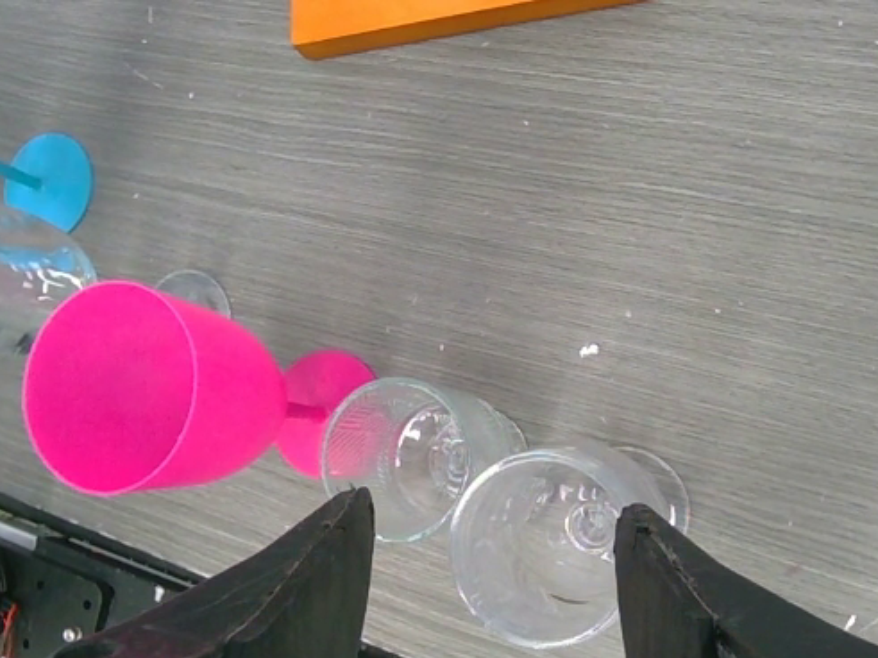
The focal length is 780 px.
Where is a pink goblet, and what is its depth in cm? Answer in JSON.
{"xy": [161, 401], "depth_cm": 35.1}
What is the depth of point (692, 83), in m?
0.40
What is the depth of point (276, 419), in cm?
34.8
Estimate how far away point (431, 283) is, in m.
0.44
